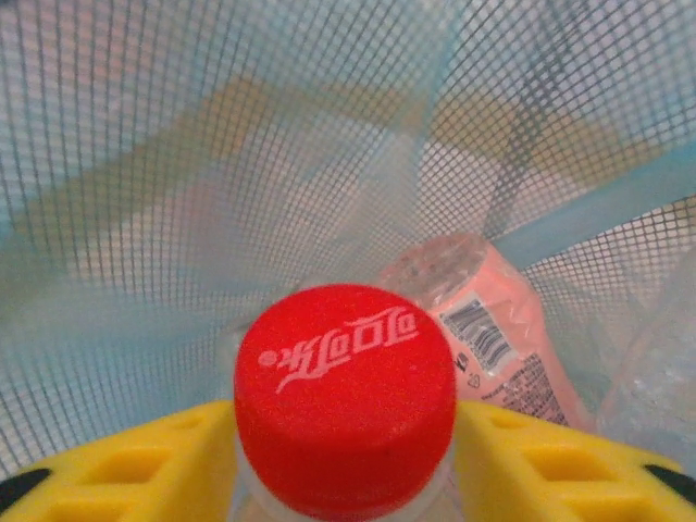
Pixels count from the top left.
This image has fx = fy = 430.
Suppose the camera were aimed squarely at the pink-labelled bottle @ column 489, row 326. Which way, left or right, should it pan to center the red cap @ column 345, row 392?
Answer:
Left
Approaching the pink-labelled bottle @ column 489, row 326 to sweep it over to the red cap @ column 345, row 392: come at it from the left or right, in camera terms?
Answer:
Right
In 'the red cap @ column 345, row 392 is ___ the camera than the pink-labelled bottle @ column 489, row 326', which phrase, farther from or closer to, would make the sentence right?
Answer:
Closer to
